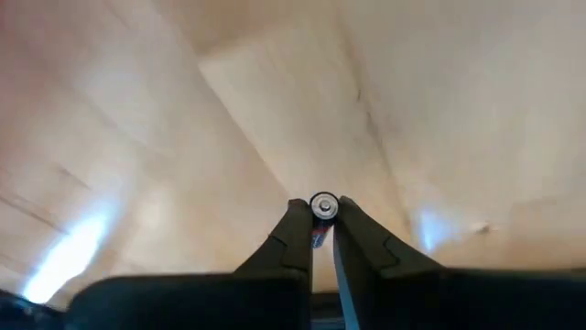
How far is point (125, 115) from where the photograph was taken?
0.369ft

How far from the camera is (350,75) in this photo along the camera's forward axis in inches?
3.67

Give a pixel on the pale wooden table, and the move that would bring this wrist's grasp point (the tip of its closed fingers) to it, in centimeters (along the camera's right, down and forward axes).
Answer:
[430, 110], offset (3.6, -3.7, -0.9)

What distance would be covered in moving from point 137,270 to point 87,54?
17.7 cm

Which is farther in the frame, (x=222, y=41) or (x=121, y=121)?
(x=121, y=121)

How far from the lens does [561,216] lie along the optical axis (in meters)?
0.134

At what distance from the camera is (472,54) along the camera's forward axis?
85mm

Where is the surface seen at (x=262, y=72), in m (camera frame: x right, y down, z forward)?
(-0.009, -0.029, 0.095)

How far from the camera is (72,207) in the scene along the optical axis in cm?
16.4

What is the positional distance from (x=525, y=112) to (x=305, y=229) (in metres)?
0.083

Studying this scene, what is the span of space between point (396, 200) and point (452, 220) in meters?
0.033

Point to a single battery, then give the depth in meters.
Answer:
(322, 207), 0.097 meters

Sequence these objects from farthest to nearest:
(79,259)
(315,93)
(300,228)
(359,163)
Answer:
(79,259) > (359,163) > (315,93) > (300,228)

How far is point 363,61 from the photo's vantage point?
0.294 ft

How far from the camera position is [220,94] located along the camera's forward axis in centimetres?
10.2

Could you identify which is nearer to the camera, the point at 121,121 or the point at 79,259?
the point at 121,121

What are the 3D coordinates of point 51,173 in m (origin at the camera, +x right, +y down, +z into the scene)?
(-0.116, 0.004, 0.143)

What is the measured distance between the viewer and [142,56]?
94 mm

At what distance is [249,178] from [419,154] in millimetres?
71
